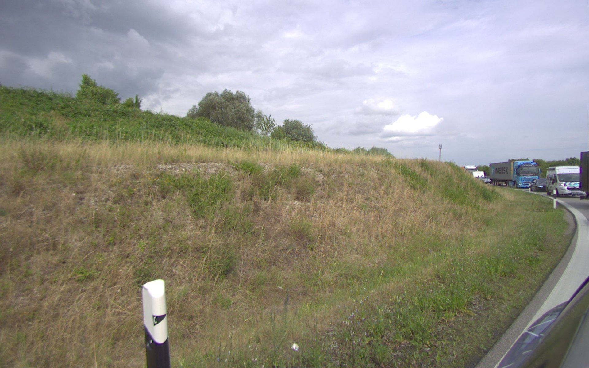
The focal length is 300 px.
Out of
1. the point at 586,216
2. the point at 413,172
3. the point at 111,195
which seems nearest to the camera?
the point at 111,195

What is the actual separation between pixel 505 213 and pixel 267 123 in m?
47.8

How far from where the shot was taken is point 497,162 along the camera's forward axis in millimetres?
54428

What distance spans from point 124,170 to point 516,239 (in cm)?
928

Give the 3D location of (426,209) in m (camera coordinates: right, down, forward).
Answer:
(5.14, 1.06, 11.51)

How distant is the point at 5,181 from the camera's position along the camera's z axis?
198 inches

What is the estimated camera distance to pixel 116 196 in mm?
5683

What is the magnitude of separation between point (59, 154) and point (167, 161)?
7.14 feet

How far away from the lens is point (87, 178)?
5782 mm

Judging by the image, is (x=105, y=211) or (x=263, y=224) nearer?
(x=105, y=211)

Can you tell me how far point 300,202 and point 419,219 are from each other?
4.80 m

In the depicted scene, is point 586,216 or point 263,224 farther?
point 586,216

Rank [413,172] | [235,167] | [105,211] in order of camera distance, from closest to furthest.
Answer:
[105,211] < [235,167] < [413,172]

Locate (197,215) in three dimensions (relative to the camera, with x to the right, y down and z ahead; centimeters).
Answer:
(-185, 66, 602)

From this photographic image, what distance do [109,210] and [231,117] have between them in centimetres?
6090

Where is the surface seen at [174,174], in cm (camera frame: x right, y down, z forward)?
(-262, -13, 686)

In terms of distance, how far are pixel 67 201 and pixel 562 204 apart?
24.3 m

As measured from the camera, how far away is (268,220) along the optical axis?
6.91 meters

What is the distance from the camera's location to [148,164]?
6906mm

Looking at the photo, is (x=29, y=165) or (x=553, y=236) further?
(x=553, y=236)

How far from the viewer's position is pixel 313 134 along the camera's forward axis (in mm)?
76885

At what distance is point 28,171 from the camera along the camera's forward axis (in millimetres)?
5357

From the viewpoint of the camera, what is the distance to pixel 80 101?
62.3ft
